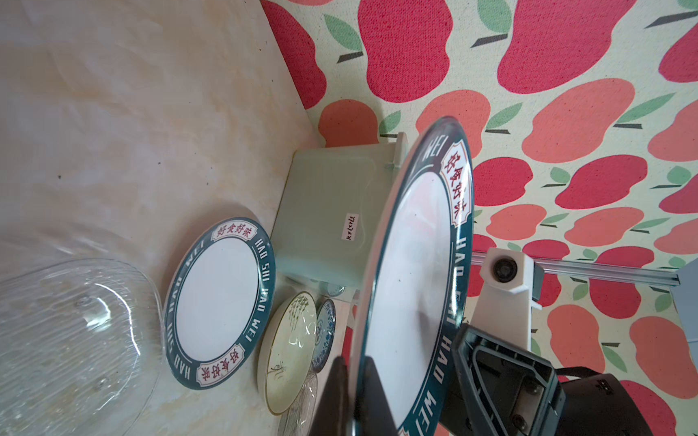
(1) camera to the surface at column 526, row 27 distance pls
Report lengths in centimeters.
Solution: 35.3 cm.
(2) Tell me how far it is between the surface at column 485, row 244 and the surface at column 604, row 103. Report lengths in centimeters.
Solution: 52.8 cm.
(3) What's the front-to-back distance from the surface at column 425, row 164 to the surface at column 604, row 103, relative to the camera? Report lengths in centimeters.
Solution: 30.1 cm.
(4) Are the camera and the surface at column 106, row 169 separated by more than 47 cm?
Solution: No.
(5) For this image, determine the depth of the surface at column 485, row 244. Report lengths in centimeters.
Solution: 89.1 cm.
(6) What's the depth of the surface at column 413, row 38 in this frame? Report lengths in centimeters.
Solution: 38.9 cm.
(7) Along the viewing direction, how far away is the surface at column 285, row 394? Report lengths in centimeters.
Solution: 47.4 cm.
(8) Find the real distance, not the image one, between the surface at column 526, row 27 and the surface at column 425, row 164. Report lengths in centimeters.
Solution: 36.8 cm.
